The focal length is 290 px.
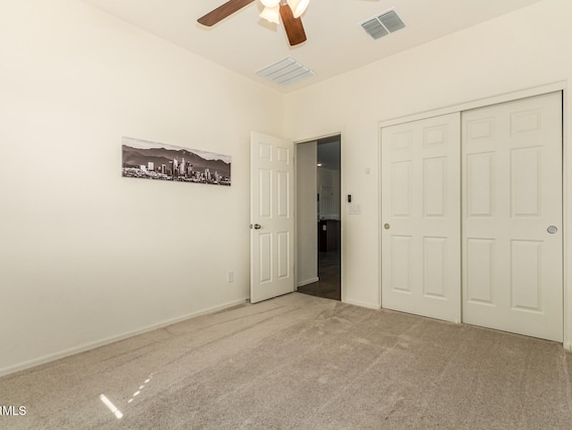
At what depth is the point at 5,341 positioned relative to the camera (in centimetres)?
200

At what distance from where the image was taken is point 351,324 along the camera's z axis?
9.65 ft

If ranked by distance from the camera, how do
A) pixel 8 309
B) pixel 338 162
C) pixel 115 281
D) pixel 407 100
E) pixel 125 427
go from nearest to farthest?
pixel 125 427
pixel 8 309
pixel 115 281
pixel 407 100
pixel 338 162

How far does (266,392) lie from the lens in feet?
5.94

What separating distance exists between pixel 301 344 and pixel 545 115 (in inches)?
111

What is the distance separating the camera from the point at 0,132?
1.98 meters

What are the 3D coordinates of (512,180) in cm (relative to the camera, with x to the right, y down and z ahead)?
(201, -31, 269)

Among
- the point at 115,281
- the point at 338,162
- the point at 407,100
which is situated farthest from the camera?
the point at 338,162

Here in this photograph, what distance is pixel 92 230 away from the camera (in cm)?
241

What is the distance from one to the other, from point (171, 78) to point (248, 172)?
1366mm

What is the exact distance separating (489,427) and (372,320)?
1528 millimetres

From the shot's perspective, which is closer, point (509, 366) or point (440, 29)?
point (509, 366)

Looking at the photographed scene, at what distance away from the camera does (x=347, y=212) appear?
12.0ft

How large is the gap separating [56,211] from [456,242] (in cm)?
355

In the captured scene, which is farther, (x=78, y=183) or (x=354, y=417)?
(x=78, y=183)

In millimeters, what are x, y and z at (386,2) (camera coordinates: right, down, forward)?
(829, -1758, 2463)

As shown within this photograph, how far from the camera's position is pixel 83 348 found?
2344 mm

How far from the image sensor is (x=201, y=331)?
274 cm

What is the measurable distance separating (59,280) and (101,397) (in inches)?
39.5

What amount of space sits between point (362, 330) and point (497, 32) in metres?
2.97

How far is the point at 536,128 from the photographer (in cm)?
259

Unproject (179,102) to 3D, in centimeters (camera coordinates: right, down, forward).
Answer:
(-112, -118, 305)
